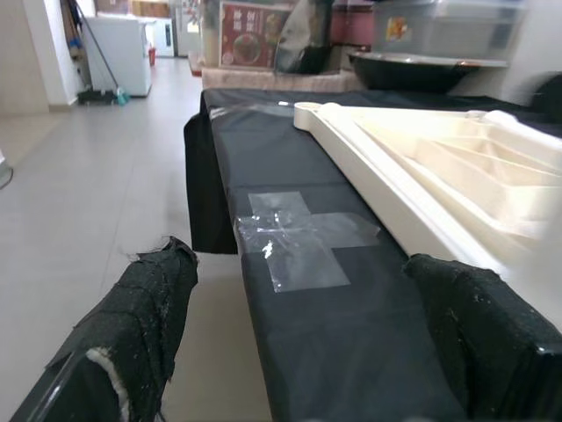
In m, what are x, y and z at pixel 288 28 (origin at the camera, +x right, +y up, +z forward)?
(0.011, 0.574, 1.140)

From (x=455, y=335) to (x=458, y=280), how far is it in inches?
0.49

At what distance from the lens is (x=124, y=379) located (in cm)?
6.3

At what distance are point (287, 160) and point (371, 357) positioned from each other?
0.305m

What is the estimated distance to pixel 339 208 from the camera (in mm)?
355

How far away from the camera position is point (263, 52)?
116.4cm

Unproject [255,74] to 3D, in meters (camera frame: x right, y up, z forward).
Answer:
(-0.094, 0.436, 1.161)

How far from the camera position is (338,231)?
318 millimetres

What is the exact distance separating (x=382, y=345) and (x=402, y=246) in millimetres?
110

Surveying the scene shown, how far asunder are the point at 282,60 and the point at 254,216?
3.187 feet

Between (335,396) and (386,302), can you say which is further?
(386,302)

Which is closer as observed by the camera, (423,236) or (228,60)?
(423,236)

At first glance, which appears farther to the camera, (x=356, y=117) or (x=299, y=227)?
(x=356, y=117)

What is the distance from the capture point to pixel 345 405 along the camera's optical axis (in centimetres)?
17.3

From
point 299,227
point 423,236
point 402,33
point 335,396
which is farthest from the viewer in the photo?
point 402,33

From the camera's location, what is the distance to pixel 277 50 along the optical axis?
3.798 ft

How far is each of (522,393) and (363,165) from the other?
0.328 meters

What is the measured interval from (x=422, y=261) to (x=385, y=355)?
0.410 ft

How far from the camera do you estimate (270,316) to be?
223mm

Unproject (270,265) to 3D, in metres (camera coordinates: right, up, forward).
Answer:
(-0.011, -0.043, 0.269)

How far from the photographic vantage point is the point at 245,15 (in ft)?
3.623

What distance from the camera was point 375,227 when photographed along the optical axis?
1.076 ft

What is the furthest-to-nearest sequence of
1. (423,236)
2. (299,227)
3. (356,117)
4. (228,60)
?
1. (228,60)
2. (356,117)
3. (299,227)
4. (423,236)
